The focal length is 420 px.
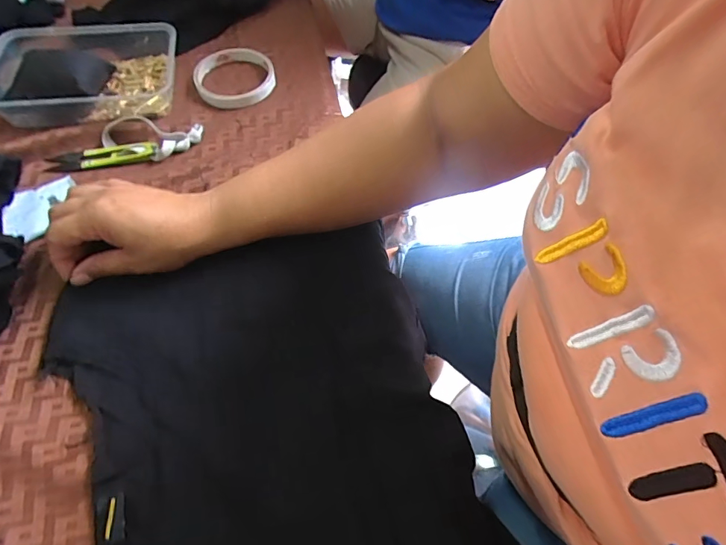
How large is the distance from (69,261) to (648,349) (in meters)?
0.373

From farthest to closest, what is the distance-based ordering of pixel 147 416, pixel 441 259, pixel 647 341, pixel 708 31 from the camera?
pixel 441 259, pixel 147 416, pixel 647 341, pixel 708 31

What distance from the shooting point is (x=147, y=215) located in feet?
1.001

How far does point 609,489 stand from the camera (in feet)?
0.653

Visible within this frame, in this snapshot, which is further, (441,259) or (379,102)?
(441,259)

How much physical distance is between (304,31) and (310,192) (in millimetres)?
336

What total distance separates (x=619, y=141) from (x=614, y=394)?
0.353 feet

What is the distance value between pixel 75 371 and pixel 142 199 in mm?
131

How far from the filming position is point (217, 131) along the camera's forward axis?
42.1 cm

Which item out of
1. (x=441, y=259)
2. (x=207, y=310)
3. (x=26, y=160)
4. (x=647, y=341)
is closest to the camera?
(x=647, y=341)

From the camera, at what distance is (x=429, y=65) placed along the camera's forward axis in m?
0.680

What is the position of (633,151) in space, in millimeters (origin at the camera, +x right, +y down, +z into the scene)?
(109, -49, 171)

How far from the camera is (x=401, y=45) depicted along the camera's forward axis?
27.78 inches

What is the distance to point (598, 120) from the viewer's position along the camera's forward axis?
0.184 m

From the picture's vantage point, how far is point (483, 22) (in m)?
0.630

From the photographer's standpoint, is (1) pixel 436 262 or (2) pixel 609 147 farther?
(1) pixel 436 262

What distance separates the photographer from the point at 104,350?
303 millimetres

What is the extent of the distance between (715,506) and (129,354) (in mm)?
328

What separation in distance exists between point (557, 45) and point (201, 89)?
36.7 cm

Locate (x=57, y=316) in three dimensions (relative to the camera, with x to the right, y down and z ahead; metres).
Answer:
(-0.229, 0.033, 0.316)

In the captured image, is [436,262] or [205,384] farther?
[436,262]

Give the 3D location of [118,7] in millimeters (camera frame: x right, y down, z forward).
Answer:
(-326, -352, 562)

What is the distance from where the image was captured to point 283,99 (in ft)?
1.469
